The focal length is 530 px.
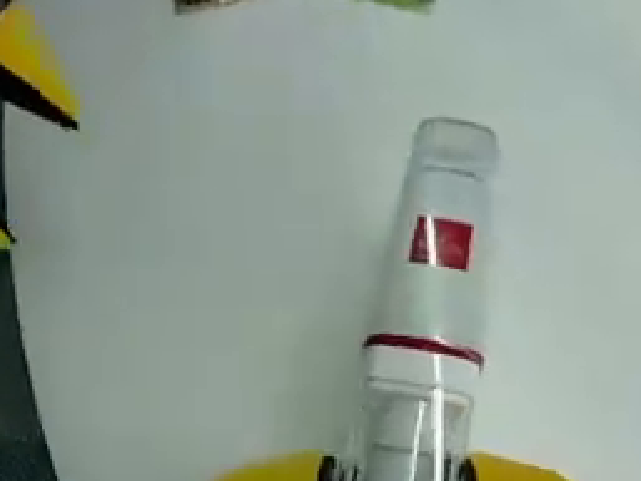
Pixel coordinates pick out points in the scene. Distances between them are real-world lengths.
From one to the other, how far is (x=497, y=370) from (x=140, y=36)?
258mm

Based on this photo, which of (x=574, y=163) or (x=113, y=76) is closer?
(x=574, y=163)

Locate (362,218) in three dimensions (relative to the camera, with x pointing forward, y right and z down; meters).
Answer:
(0.203, 0.016, -0.009)

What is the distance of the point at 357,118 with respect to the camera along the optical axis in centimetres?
23.5

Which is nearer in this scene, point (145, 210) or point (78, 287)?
point (78, 287)

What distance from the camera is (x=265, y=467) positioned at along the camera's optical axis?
96 millimetres

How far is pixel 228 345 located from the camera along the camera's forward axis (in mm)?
173

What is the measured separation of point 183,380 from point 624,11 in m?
0.365

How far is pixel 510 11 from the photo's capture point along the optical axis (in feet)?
0.971

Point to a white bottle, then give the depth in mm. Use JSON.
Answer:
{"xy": [422, 285], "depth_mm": 125}

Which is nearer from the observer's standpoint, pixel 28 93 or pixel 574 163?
pixel 28 93

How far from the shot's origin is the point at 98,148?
228 mm

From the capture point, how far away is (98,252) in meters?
0.194

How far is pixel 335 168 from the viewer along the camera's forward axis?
21.7 centimetres

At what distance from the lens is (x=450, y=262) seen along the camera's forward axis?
128mm

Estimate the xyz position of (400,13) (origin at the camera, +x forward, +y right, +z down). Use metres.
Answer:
(0.289, 0.045, -0.134)

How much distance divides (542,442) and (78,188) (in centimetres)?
20.6

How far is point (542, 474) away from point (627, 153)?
7.62 inches
